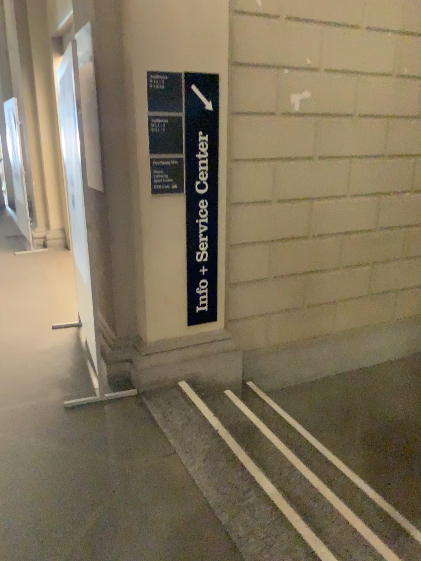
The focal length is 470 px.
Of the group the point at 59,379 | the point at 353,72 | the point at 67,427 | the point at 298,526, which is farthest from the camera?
the point at 353,72

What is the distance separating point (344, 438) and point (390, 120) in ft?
7.52

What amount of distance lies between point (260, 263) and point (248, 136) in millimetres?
862

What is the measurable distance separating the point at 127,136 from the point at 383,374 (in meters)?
2.78

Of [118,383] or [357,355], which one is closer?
[118,383]

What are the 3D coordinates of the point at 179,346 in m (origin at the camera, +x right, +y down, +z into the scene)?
(-0.20, 0.43, 2.96)

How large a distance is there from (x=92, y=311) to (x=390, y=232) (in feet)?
7.95

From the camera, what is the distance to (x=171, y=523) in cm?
188

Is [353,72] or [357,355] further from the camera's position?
[357,355]

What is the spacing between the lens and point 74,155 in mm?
2348

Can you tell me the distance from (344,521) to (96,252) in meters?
1.79

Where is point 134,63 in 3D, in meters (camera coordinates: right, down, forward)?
(-0.41, -1.13, 2.45)

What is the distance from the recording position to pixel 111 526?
187 cm

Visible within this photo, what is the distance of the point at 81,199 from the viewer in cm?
240

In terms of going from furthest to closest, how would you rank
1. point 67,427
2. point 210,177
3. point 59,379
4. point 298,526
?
point 59,379 > point 210,177 > point 67,427 > point 298,526

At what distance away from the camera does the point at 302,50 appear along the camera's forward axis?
2982 millimetres

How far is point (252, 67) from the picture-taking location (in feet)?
9.41

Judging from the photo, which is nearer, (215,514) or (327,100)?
(215,514)

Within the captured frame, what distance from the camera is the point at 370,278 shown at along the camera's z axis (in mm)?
3811

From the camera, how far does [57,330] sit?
372 centimetres

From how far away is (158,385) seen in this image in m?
2.90

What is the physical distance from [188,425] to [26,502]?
868 mm

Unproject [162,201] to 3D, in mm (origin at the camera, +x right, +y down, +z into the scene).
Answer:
(-282, -444, 2691)
